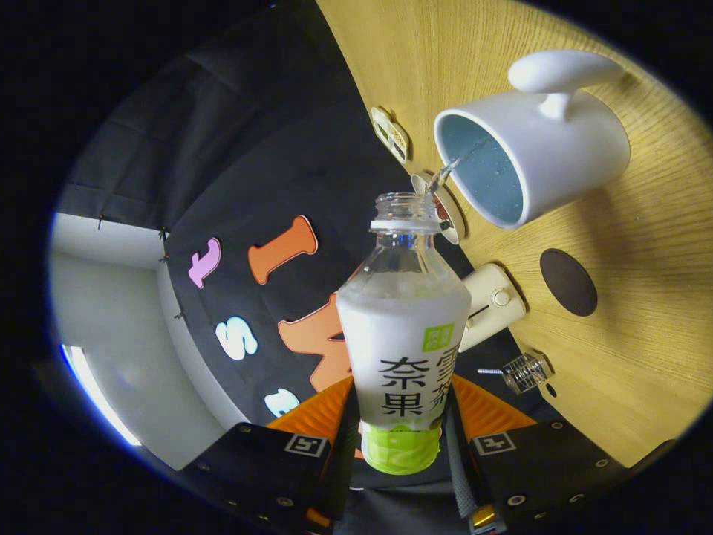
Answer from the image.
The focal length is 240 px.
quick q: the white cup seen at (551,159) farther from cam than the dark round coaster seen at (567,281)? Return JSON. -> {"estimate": false}
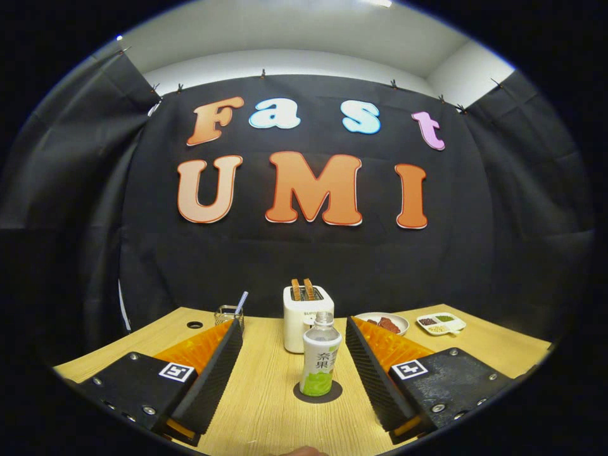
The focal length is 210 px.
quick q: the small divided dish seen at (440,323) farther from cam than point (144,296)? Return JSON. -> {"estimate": false}
